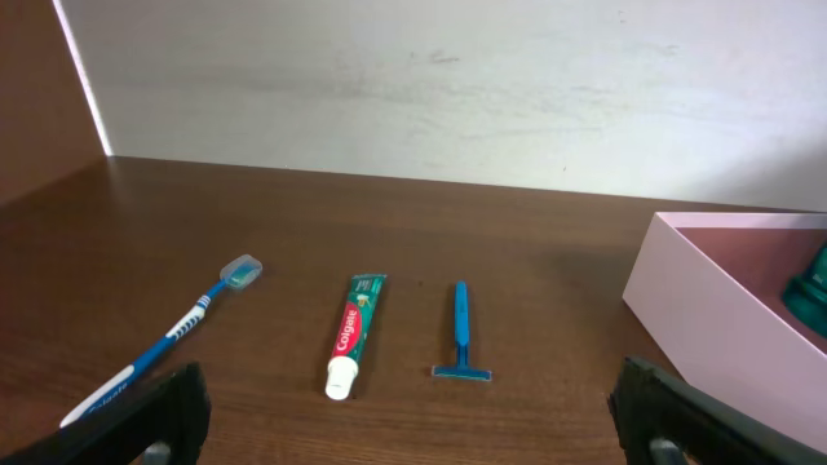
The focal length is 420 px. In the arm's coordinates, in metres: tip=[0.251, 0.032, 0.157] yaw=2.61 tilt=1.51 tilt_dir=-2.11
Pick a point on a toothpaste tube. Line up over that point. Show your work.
Toothpaste tube: at (366, 284)
Going straight down, the gripper lands: below the image
Offset right in the image ~ -0.035 m
Offset up in the image ~ 0.239 m
Image right, in the arm's axes = (cos(yaw), sin(yaw)) = (cos(2.61), sin(2.61)) = (-0.862, 0.507)
Image up, in the arm's axes = (-sin(yaw), cos(yaw)) = (-0.507, -0.862)
Move = offset right * image right + offset up * image up = -0.035 * (-0.862, 0.507) + 0.239 * (-0.507, -0.862) = (-0.091, -0.224) m
New position = tip + move = (0.251, 0.032) + (-0.091, -0.224) = (0.160, -0.192) m
Length of the move = sqrt((-0.091)**2 + (-0.224)**2) = 0.242 m
Lined up before moving (within 0.02 m)? 0.242 >= 0.02, so no
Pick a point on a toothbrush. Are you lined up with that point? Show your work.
Toothbrush: at (242, 270)
Going straight down, the gripper lands: below the image
Offset right in the image ~ -0.153 m
Offset up in the image ~ 0.256 m
Image right, in the arm's axes = (cos(yaw), sin(yaw)) = (cos(2.61), sin(2.61)) = (-0.862, 0.507)
Image up, in the arm's axes = (-sin(yaw), cos(yaw)) = (-0.507, -0.862)
Move = offset right * image right + offset up * image up = -0.153 * (-0.862, 0.507) + 0.256 * (-0.507, -0.862) = (0.002, -0.298) m
New position = tip + move = (0.251, 0.032) + (0.002, -0.298) = (0.253, -0.266) m
Length of the move = sqrt(0.002**2 + (-0.298)**2) = 0.298 m
Lined up (within 0.02 m)? 0.298 >= 0.02, so no
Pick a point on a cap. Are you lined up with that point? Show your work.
Cap: at (343, 368)
Going straight down, the gripper lands: below the image
Offset right in the image ~ -0.041 m
Offset up in the image ~ 0.136 m
Image right, in the arm's axes = (cos(yaw), sin(yaw)) = (cos(2.61), sin(2.61)) = (-0.862, 0.507)
Image up, in the arm's axes = (-sin(yaw), cos(yaw)) = (-0.507, -0.862)
Move = offset right * image right + offset up * image up = -0.041 * (-0.862, 0.507) + 0.136 * (-0.507, -0.862) = (-0.034, -0.138) m
New position = tip + move = (0.251, 0.032) + (-0.034, -0.138) = (0.217, -0.106) m
Length of the move = sqrt((-0.034)**2 + (-0.138)**2) = 0.142 m
Lined up (within 0.02 m)? 0.142 >= 0.02, so no
